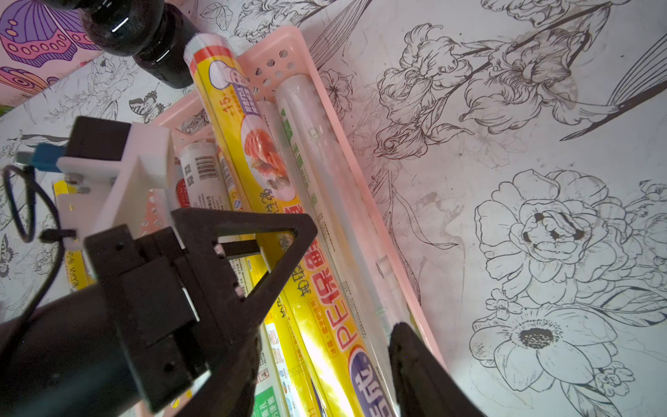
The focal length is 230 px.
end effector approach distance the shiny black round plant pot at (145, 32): 25.9 cm
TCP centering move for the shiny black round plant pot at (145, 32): 21.3 cm to the left and 13.3 cm up
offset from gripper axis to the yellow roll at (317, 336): 0.8 cm to the left and 5.3 cm down
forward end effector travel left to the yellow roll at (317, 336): 3.9 cm
